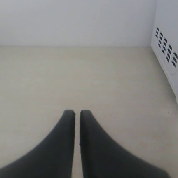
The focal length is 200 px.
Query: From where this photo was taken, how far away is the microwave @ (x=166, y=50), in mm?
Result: 492mm.
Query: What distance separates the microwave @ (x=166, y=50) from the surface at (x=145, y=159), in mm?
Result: 282mm.
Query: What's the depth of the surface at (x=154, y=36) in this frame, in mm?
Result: 601mm.
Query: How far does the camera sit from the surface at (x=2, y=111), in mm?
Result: 406mm.
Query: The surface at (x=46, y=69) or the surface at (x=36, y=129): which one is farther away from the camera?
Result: The surface at (x=46, y=69).
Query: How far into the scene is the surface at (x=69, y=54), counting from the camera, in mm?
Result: 626mm.
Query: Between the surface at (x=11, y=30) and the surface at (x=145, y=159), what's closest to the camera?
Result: The surface at (x=145, y=159).
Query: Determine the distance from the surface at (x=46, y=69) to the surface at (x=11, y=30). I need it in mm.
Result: 210mm.
